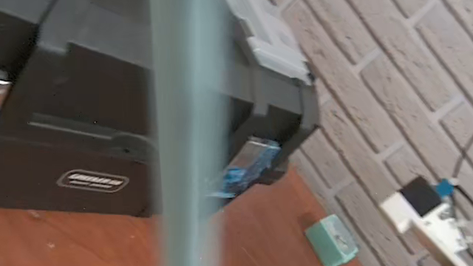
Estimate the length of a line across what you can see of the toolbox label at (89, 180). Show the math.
Actual size ≈ 5.6 cm
Opposite edges: (60, 176), (125, 185)
Size in pixels = √((125 - 60)² + (185 - 176)²) = 66 px
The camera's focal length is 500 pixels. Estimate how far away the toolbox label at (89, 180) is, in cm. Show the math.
Depth = focal length × actual size / size in pixels = 500 × 5.6 / 66 = 42.4 cm
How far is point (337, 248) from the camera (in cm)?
66.5
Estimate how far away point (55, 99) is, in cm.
30.4
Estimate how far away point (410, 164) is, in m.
0.728
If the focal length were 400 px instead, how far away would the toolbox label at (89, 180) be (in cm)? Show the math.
Depth = focal length × actual size / size in pixels = 400 × 5.6 / 66 = 33.9 cm
